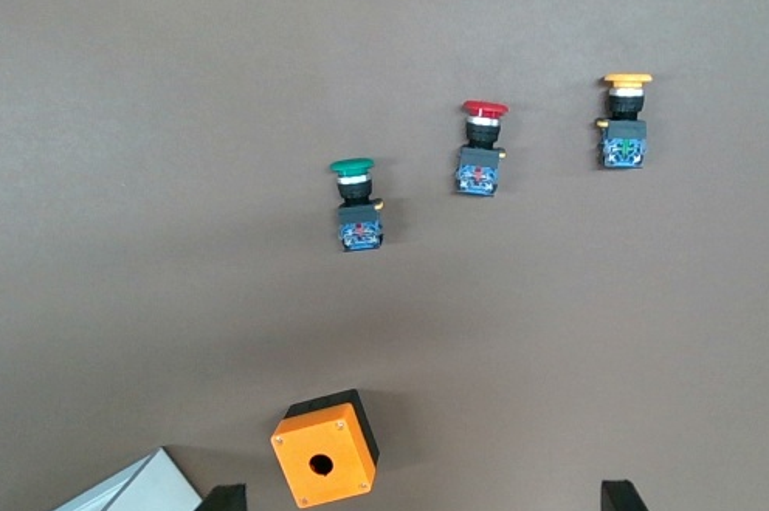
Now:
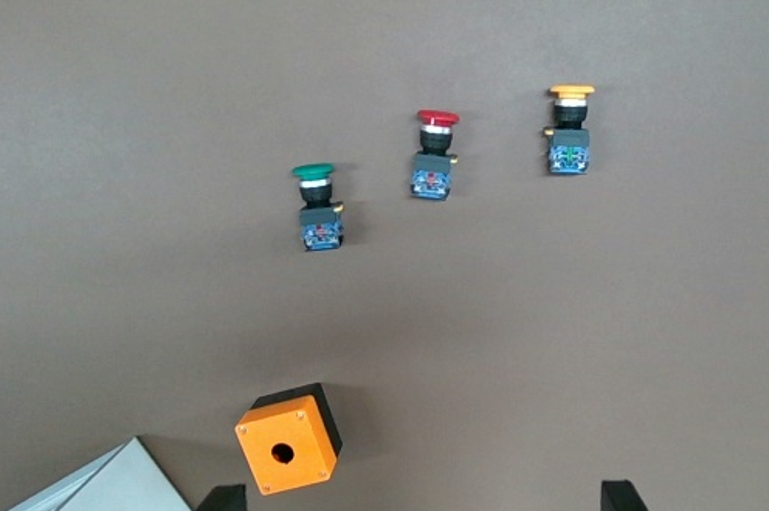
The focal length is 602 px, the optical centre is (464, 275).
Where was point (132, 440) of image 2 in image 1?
[158, 451]
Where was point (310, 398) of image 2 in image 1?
[348, 406]
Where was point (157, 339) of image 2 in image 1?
[185, 345]
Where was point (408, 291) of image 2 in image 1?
[450, 293]
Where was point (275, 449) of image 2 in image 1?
[313, 461]
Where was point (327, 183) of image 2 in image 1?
[367, 179]
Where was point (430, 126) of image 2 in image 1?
[477, 117]
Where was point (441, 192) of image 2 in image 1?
[488, 188]
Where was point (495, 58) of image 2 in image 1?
[545, 45]
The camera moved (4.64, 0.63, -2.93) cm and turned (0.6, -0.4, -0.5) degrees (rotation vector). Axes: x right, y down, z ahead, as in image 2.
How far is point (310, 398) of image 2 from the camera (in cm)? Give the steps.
Same point in image 1: (348, 406)
Lens distortion: small
Corrected for the turn = (348, 406) rotated by (-0.6, 0.4, 0.5) degrees = (351, 411)
Shift in x = 351 - 310 = 41 px
Pixels from centre = 351 - 464 = -113 px
Depth = (focal length × move right - pixels from centre × move ahead) / shift = (602 × 4.64 - (-113) × (-2.93)) / 41 = (2793.28 - 331.09) / 41 = 2462.19 / 41 = 60.1 cm
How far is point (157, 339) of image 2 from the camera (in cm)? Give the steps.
Same point in image 1: (185, 345)
Lens distortion: small
Corrected for the turn = (185, 345) rotated by (-0.6, 0.4, 0.5) degrees = (189, 349)
Shift in x = 189 - 157 = 32 px
Pixels from centre = 189 - 464 = -275 px
Depth = (focal length × move right - pixels from centre × move ahead) / shift = (602 × 4.64 - (-275) × (-2.93)) / 32 = (2793.28 - 805.75) / 32 = 1987.53 / 32 = 62.1 cm
